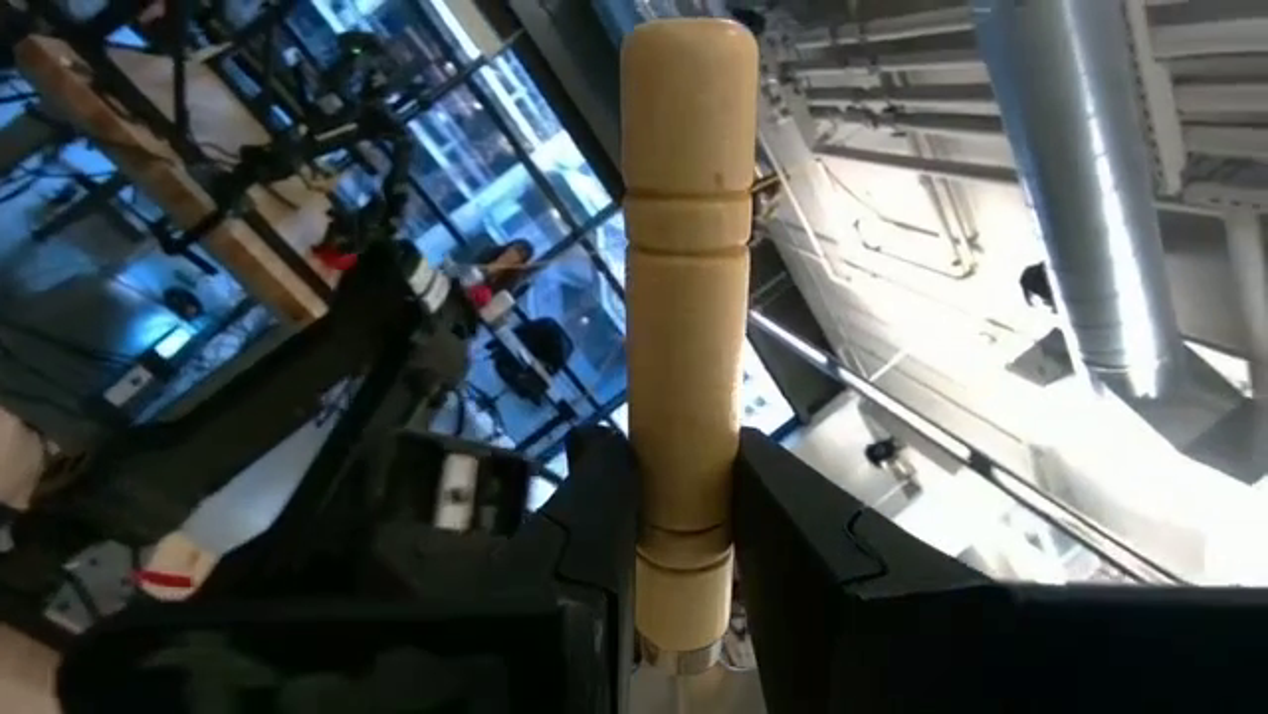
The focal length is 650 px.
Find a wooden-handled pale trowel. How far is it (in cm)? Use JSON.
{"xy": [688, 298], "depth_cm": 8.7}
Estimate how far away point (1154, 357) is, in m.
2.550
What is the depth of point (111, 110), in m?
1.186
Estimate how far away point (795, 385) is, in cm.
532.9
